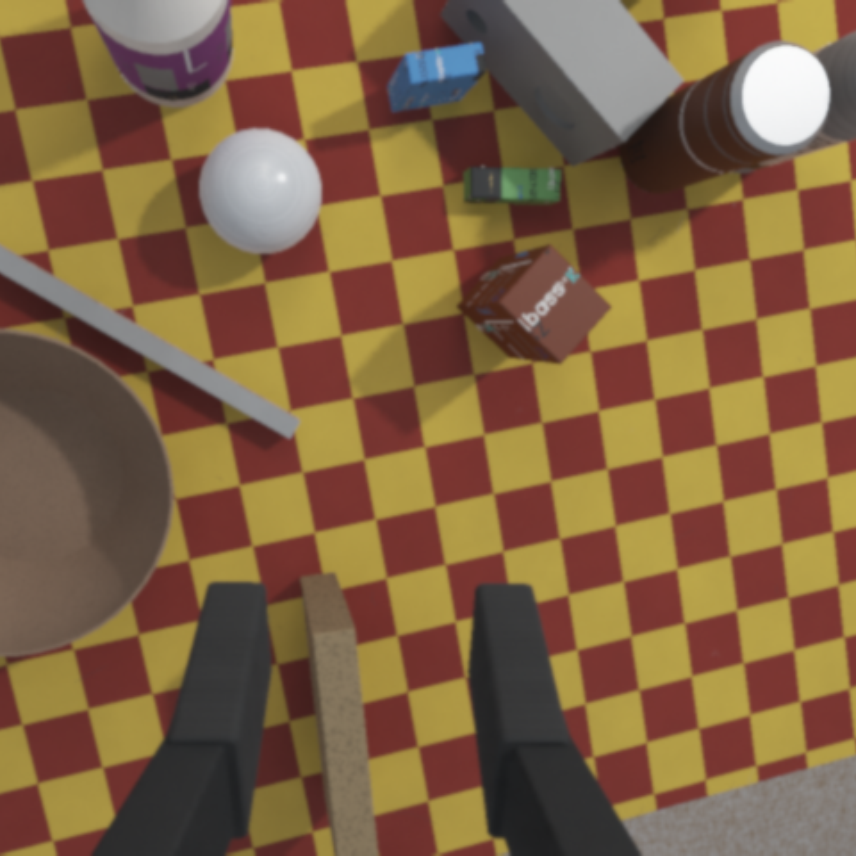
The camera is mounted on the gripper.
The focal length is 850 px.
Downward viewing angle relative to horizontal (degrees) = 76
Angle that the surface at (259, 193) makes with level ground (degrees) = 10
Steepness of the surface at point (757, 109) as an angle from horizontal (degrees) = 0
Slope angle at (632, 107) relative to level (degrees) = 0
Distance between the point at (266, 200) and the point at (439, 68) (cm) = 11.7
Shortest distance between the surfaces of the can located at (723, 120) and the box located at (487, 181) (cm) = 4.5
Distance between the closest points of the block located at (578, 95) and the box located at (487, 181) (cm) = 1.4
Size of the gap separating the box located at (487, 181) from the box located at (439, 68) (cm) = 4.2
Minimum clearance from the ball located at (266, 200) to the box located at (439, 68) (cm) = 6.2
